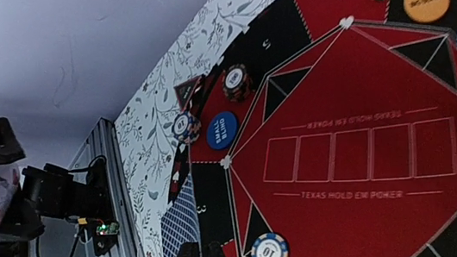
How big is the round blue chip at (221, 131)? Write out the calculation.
Actual span ≈ 4.9 cm
Edge pixels: (213, 148), (231, 112)
Span in the image = √((231 − 213)² + (148 − 112)²) = 40 px
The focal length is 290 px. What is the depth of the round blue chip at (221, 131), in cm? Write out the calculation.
Depth = focal length × actual span ÷ span in the image = 290 × 4.9 ÷ 40 = 35.5 cm
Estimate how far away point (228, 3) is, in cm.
46.4
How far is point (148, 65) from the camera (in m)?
0.630
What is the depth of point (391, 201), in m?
0.187
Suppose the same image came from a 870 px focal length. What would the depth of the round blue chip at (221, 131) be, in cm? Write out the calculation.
Depth = focal length × actual span ÷ span in the image = 870 × 4.9 ÷ 40 = 106.6 cm
